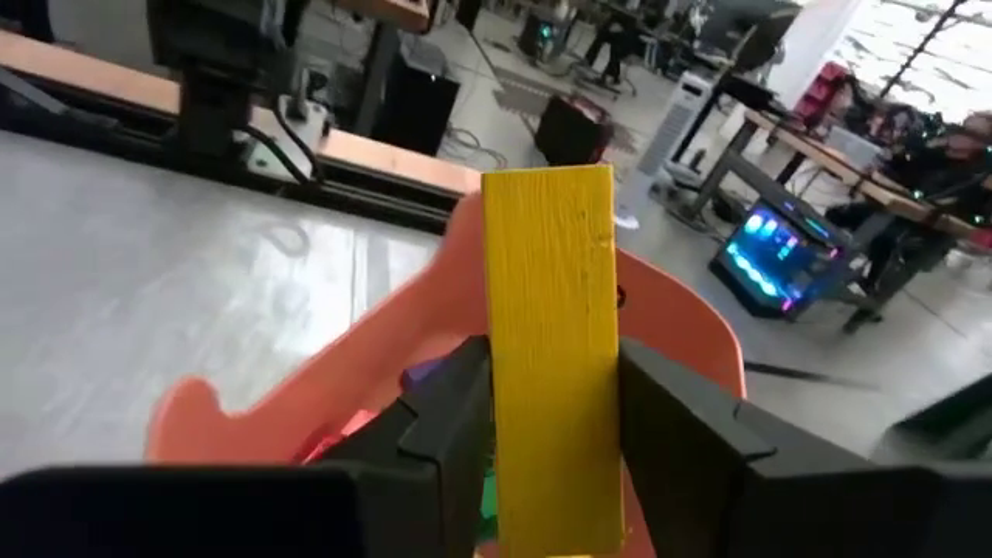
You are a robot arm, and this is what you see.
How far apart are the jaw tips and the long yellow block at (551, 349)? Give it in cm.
Estimated at 1.4 cm.
